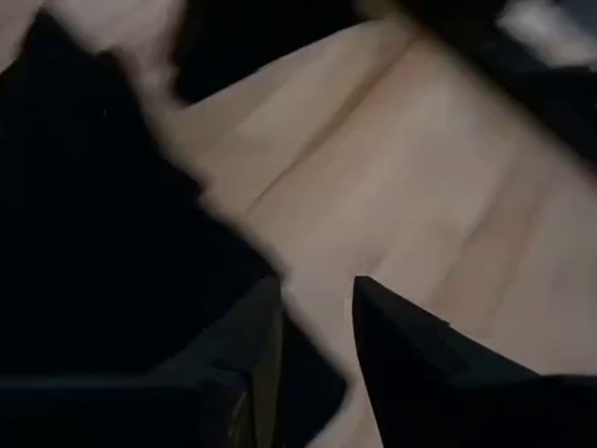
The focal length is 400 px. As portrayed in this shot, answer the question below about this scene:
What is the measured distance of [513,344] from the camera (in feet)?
0.950

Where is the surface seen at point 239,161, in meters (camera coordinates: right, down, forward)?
(-0.041, -0.043, 0.276)

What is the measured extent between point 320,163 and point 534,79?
25.3cm

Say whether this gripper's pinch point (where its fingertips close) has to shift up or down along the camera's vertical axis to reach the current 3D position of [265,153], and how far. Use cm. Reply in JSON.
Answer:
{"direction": "up", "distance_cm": 7.0}

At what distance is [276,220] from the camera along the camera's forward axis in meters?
0.268

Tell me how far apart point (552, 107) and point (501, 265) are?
193 mm

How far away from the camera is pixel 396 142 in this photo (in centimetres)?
32.9

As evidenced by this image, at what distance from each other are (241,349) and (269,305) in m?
0.020

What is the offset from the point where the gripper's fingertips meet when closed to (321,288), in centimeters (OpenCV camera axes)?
(0.7, 2.1, 15.0)

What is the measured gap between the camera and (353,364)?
0.247 m

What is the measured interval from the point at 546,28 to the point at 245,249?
0.457m

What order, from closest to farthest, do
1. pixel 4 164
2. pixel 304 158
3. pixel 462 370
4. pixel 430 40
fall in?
1. pixel 462 370
2. pixel 4 164
3. pixel 304 158
4. pixel 430 40

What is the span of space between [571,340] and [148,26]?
0.395 m

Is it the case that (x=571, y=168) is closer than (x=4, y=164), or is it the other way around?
(x=4, y=164)

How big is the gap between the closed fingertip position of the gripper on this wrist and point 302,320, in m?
0.144

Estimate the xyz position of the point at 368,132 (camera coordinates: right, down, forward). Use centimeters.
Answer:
(5.6, -7.3, 32.3)

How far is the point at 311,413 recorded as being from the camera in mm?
228

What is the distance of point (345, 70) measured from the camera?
0.342 m

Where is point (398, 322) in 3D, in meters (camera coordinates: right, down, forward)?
(0.019, 0.019, 0.077)

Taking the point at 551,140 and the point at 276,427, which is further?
the point at 551,140

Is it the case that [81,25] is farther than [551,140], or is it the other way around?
[551,140]

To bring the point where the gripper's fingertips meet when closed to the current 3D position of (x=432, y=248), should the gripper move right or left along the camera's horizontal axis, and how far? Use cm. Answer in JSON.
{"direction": "right", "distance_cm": 9.1}

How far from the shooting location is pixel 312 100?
1.044ft

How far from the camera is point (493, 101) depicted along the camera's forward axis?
15.32 inches

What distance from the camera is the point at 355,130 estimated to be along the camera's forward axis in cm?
32.0

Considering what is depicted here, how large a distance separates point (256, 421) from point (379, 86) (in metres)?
0.327

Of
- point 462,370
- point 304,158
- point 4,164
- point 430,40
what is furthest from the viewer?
point 430,40
